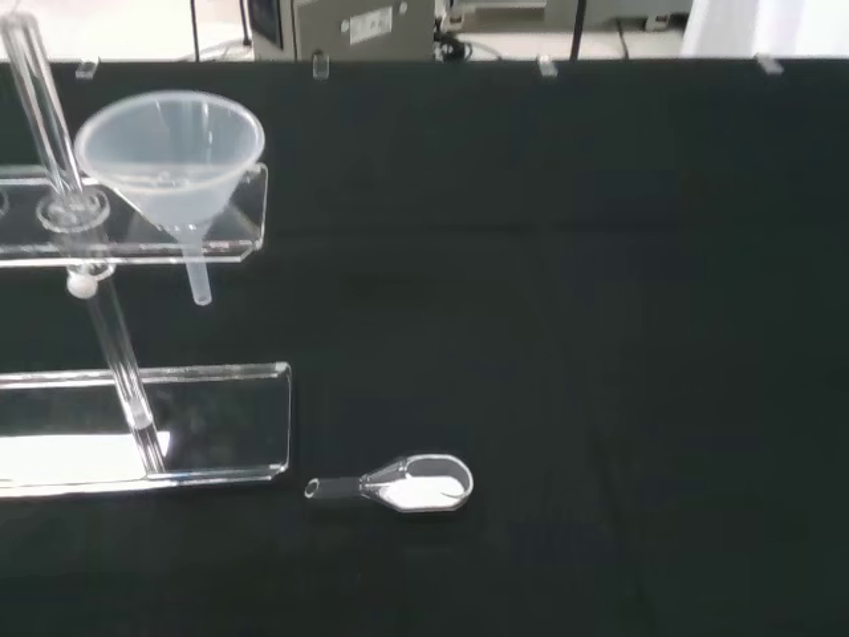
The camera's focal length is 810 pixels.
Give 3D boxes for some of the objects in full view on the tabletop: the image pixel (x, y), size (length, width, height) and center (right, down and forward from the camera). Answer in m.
1. clear glass flask: [421, 482]; [0.106, 0.029, 0.019]; [-0.022, 0.107, 0.519] m

